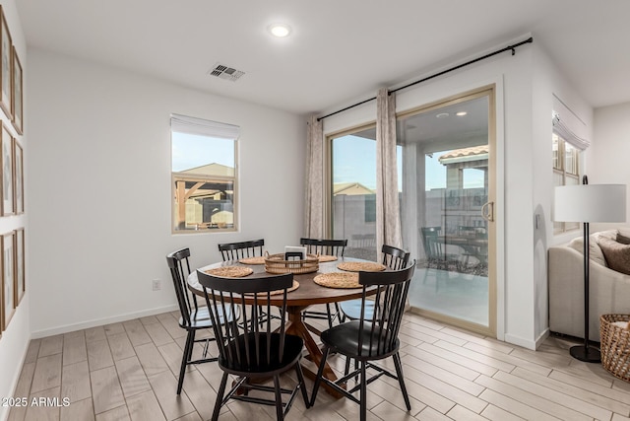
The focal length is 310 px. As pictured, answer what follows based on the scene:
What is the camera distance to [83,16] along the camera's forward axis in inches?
95.8

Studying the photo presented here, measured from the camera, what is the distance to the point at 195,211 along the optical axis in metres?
3.96

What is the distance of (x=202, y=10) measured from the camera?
7.72 feet

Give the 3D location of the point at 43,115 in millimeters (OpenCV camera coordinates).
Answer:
(-2556, -891, 2945)

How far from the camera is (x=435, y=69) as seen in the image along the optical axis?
129 inches

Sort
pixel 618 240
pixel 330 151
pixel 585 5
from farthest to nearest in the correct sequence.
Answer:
pixel 330 151 → pixel 618 240 → pixel 585 5

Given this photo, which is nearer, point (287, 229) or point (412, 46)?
point (412, 46)

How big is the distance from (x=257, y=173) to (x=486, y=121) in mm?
2850

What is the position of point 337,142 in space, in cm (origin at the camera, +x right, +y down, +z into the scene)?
(33, -102, 467)

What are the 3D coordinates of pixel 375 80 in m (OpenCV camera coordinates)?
(0.70, -1.50, 3.61)

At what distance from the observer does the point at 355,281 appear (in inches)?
80.6

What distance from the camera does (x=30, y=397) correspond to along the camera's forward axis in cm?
200

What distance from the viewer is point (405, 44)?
2.83 metres

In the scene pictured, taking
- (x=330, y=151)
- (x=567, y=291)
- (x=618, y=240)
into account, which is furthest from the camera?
(x=330, y=151)

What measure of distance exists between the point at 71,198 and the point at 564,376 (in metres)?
4.47

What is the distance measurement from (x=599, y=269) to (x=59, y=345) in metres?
4.79

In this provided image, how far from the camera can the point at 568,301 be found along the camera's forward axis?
9.38 ft

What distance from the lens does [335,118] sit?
4.55 m

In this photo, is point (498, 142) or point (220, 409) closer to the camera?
point (220, 409)

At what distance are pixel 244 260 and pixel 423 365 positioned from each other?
5.51 feet

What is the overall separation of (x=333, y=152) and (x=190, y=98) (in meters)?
2.08

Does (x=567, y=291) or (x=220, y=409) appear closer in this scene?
(x=220, y=409)

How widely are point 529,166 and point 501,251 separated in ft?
2.58
